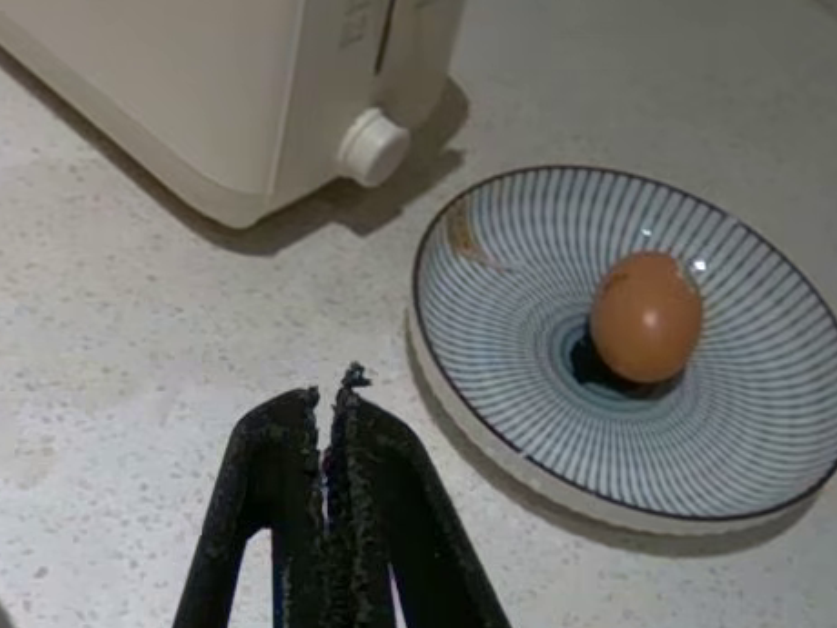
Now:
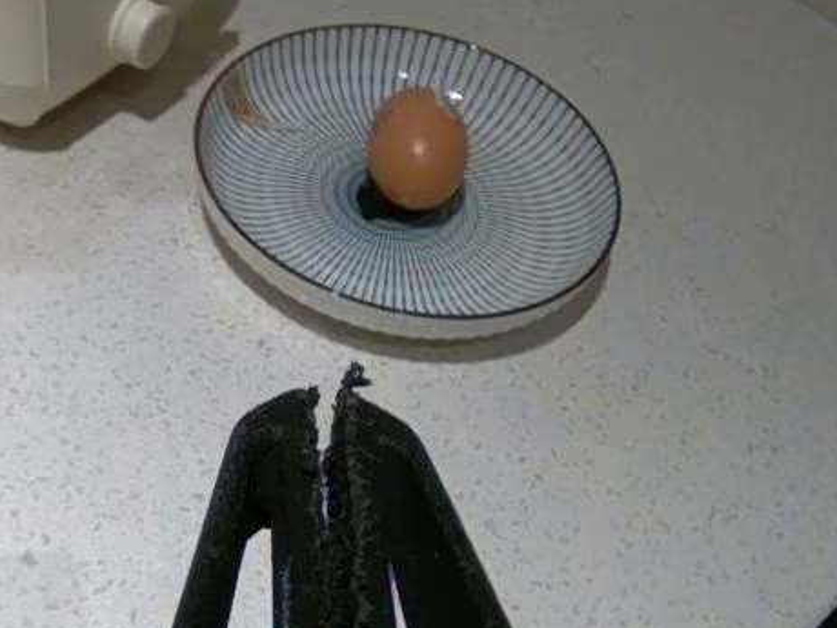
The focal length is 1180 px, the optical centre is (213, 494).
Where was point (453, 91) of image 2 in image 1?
[692, 258]
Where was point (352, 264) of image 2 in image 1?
[557, 429]
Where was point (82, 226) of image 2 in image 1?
[279, 343]
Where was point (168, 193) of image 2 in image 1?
[372, 319]
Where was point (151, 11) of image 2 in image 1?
[389, 132]
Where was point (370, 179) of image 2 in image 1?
[589, 339]
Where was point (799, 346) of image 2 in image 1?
out of view
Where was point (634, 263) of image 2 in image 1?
out of view
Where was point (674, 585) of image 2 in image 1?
out of view
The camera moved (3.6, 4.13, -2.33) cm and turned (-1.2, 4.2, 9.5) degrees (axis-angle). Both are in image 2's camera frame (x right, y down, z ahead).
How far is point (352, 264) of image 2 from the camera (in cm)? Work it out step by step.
Match in image 1: (557, 429)
Lens distortion: small
Without the rotation = (557, 429) rotated by (1.2, -4.2, -9.5) degrees = (449, 358)
Disparity in x = 449 - 352 = 97 px
Pixels from centre = 449 - 213 = 236 px
Depth = (focal length * move right - pixels from centre * move ahead) / disparity = (1180 * 3.6 - 236 * (-2.33)) / 97 = (4248 - (-549.88)) / 97 = 4797.88 / 97 = 49.5 cm
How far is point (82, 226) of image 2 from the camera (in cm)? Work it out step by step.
Match in image 1: (279, 343)
Lens distortion: small
Without the rotation = (279, 343) rotated by (1.2, -4.2, -9.5) degrees = (165, 316)
Disparity in y = 316 - 226 = 90 px
Pixels from centre = 316 - 494 = -178 px
Depth = (focal length * move down - pixels from centre * move ahead) / disparity = (1180 * 4.13 - (-178) * (-2.33)) / 90 = (4873.4 - 414.74) / 90 = 4458.66 / 90 = 49.5 cm
